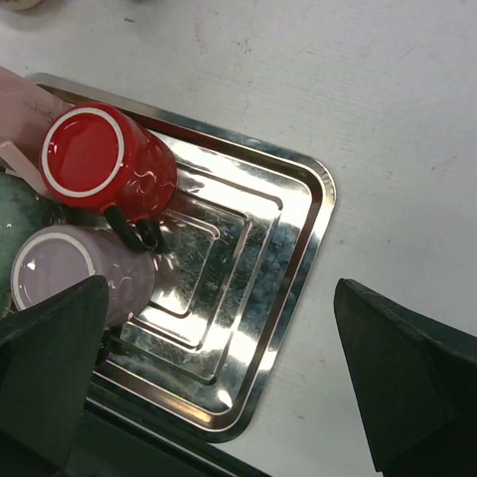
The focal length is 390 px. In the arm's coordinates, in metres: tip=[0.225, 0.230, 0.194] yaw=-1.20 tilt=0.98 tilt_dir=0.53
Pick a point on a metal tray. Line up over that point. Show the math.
Metal tray: at (246, 218)
Where the gripper would land: (277, 279)
Gap right in the image ≈ -0.026 m
Gap up in the image ≈ 0.054 m
Image right, in the arm's axes = (cos(yaw), sin(yaw)) = (cos(-1.20), sin(-1.20)) = (0.362, -0.932)
Image up, in the arm's axes = (-sin(yaw), cos(yaw)) = (0.932, 0.362)
Move = gap right × image right + gap up × image up = -0.026 × (0.362, -0.932) + 0.054 × (0.932, 0.362) = (0.041, 0.044) m
New position = tip + move = (0.225, 0.230) + (0.041, 0.044) = (0.266, 0.274) m
Distance to move = √(0.041² + 0.044²) = 0.060 m
Lined up before the move (within 0.02 m)? 0.060 ≥ 0.02, so no
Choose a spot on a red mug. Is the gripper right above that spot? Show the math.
Red mug: at (105, 166)
Where the gripper would land: (277, 279)
Gap right in the image ≈ -0.115 m
Gap up in the image ≈ 0.083 m
Image right, in the arm's axes = (cos(yaw), sin(yaw)) = (cos(-1.20), sin(-1.20)) = (0.362, -0.932)
Image up, in the arm's axes = (-sin(yaw), cos(yaw)) = (0.932, 0.362)
Move = gap right × image right + gap up × image up = -0.115 × (0.362, -0.932) + 0.083 × (0.932, 0.362) = (0.036, 0.137) m
New position = tip + move = (0.225, 0.230) + (0.036, 0.137) = (0.261, 0.367) m
Distance to move = √(0.036² + 0.137²) = 0.142 m
Lined up (within 0.02 m)? 0.142 ≥ 0.02, so no
